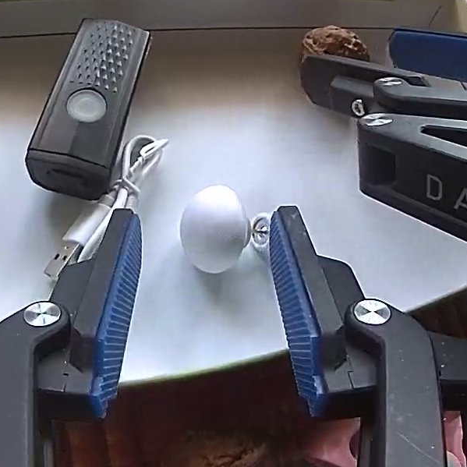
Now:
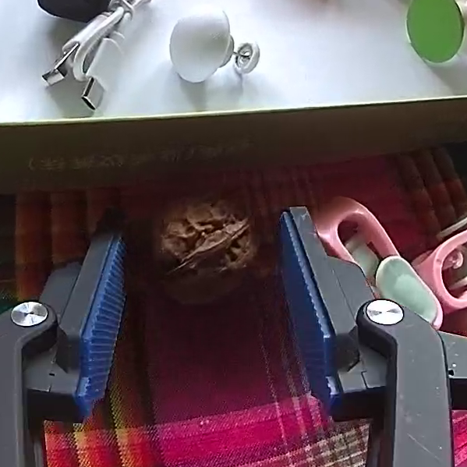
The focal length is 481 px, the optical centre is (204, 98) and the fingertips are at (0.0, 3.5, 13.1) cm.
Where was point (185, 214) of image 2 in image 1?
[204, 450]
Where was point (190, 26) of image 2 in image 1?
[202, 223]
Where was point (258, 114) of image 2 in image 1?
[275, 354]
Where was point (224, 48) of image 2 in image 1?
[241, 241]
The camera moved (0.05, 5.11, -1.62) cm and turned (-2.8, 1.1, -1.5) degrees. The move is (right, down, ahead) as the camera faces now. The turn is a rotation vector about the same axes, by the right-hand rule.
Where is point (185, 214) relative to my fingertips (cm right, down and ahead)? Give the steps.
Match in image 1: (204, 450)
Lens distortion: too large to triangulate
Estimated depth ≈ 11.2 cm
Right of the camera = (x - centre x) × depth / focal length = (185 - 204) × 11.2 / 481 = -0.4 cm
Down from the camera = (y - centre y) × depth / focal length = (214 - 98) × 11.2 / 481 = 2.7 cm
From the fingertips = (right, down, depth) - fingertips = (-0.4, 2.7, 11.2) - (0.0, 3.5, 13.1) = (-0.4, -0.8, -1.9) cm
Is that point where the fingertips would close? maybe
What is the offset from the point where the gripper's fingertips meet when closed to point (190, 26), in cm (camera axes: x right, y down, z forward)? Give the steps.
Match in image 1: (202, 223)
Lens distortion: small
Corrected for the turn = (202, 223) rotated by (2.8, -1.1, 1.5) degrees = (190, 198)
Shift in y = 198 - 26 = 172 px
Pixels from centre = 198 - 98 = 100 px
Depth = (focal length × move down - pixels from centre × move ahead) / shift = (481 × 5.11 - 100 × (-1.62)) / 172 = (2457.91 - (-162)) / 172 = 2619.91 / 172 = 15.2 cm
Right of the camera = (x - centre x) × depth / focal length = (190 - 204) × 15.2 / 481 = -0.4 cm
Down from the camera = (y - centre y) × depth / focal length = (26 - 98) × 15.2 / 481 = -2.3 cm
From the fingertips = (right, down, depth) - fingertips = (-0.4, -2.3, 15.2) - (0.0, 3.5, 13.1) = (-0.4, -5.8, 2.1) cm
Is that point where the fingertips would close? no
